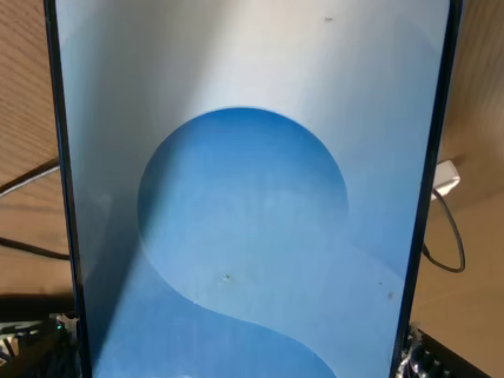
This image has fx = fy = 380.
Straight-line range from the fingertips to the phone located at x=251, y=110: 2 inches.
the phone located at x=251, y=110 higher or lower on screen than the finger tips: Higher.
